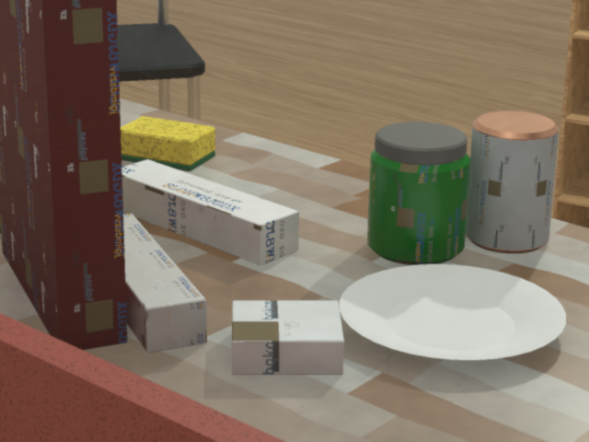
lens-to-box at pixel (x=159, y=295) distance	101 centimetres
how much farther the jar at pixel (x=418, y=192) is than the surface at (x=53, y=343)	44 centimetres
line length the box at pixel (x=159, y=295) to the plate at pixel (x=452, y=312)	23 centimetres
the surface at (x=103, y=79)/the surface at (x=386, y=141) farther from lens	the surface at (x=386, y=141)
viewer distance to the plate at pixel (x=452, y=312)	106 centimetres
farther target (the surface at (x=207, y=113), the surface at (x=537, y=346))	the surface at (x=207, y=113)
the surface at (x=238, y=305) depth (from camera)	101 centimetres
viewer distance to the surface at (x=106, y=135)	95 centimetres
